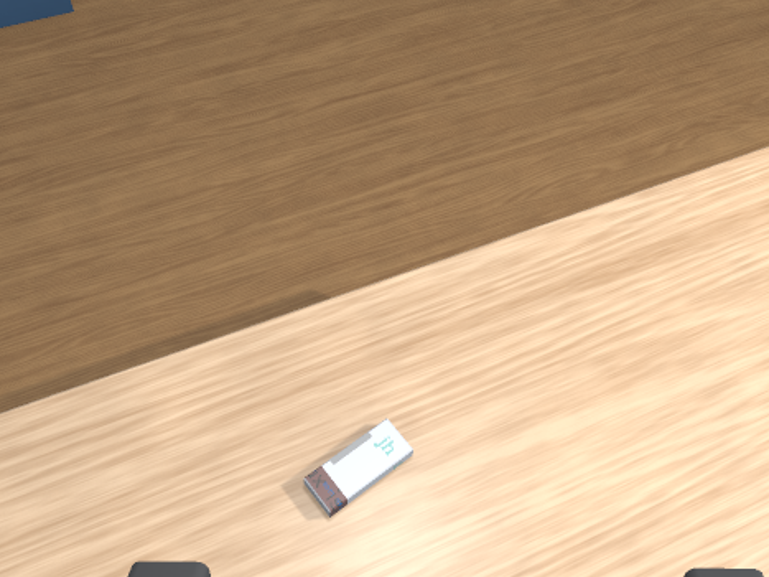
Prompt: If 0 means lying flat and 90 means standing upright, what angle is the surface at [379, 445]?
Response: 0°

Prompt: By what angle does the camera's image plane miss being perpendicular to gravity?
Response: 31°

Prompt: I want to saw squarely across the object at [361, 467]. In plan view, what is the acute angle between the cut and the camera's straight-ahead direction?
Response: 38°

